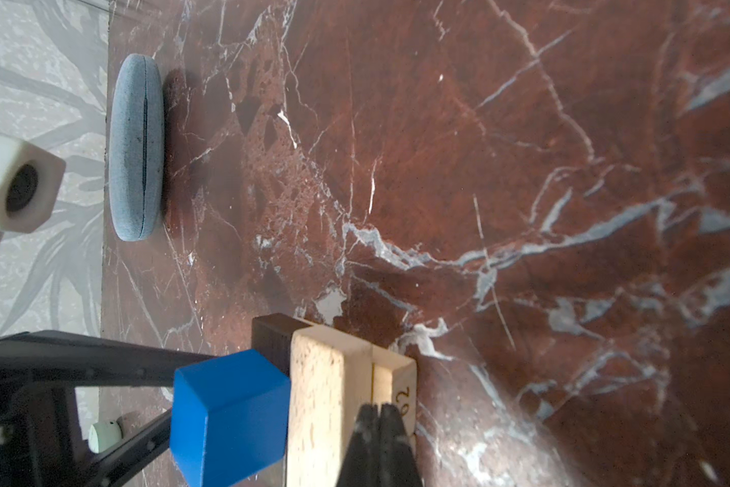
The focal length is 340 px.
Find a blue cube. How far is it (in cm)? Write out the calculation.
Location: (232, 392)
Edges: (170, 445), (290, 382)
Size in pixels = √((290 - 170)² + (445 - 382)²) = 136 px
Real size ≈ 4.5 cm
Distance from the camera = focal length · real size / size in pixels = 340 · 4.5 / 136 = 11.2 cm
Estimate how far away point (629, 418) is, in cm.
8.2
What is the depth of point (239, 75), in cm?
22.4
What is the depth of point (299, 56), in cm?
17.8
